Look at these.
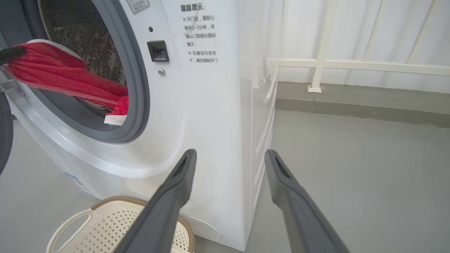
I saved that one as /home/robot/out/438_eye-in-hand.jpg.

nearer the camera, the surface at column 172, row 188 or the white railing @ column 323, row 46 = The surface at column 172, row 188
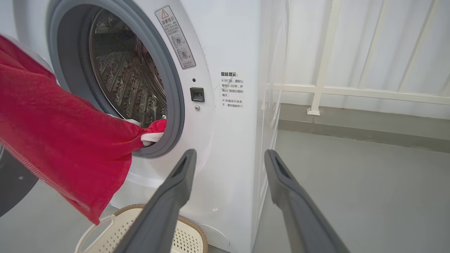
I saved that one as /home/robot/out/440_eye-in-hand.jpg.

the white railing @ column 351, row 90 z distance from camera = 90 centimeters
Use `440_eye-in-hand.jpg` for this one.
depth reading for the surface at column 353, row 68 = 93 centimeters
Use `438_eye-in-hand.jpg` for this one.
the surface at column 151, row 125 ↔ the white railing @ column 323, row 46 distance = 91 centimeters
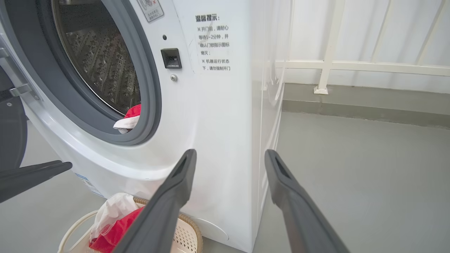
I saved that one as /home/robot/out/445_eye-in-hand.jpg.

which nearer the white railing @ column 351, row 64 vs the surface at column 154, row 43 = The surface at column 154, row 43
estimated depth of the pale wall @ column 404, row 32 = 74 centimeters
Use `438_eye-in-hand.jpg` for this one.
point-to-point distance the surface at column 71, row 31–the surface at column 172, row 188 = 56 centimeters
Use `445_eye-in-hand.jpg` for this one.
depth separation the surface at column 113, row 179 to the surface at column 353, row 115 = 41 centimeters
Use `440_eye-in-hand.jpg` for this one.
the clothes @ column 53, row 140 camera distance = 25 centimeters
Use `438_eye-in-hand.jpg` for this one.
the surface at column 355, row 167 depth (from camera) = 61 centimeters
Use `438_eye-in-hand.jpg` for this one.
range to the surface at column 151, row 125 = 27 centimeters
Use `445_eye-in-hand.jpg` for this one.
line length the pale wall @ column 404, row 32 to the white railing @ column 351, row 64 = 27 centimeters
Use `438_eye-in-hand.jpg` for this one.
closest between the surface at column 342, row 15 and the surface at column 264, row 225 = The surface at column 264, row 225
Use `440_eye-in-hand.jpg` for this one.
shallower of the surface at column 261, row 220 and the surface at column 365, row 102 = The surface at column 261, row 220
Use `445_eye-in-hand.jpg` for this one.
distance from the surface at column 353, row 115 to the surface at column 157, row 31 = 99 centimeters
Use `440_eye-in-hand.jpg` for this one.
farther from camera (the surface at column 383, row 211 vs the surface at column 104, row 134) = The surface at column 383, row 211
